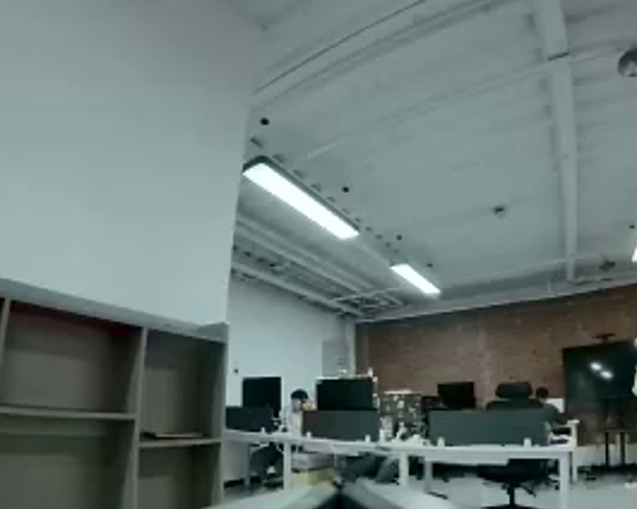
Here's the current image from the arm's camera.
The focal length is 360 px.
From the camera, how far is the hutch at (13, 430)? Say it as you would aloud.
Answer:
two feet
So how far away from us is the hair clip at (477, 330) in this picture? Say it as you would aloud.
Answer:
no hair clip in this image
